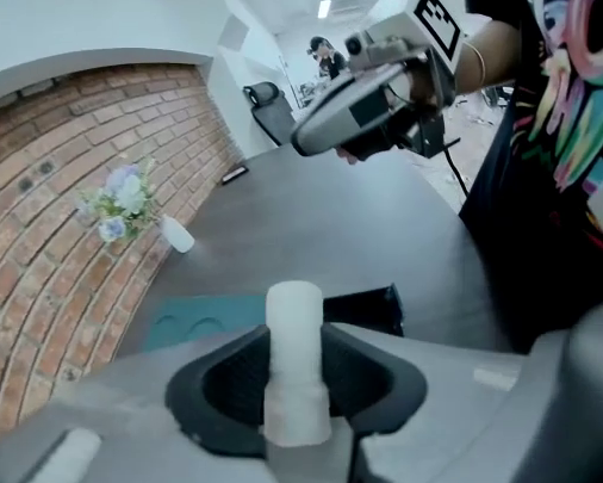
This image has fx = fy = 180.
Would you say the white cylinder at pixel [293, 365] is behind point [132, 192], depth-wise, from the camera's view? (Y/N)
N
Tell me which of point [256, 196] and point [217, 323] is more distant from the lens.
point [256, 196]
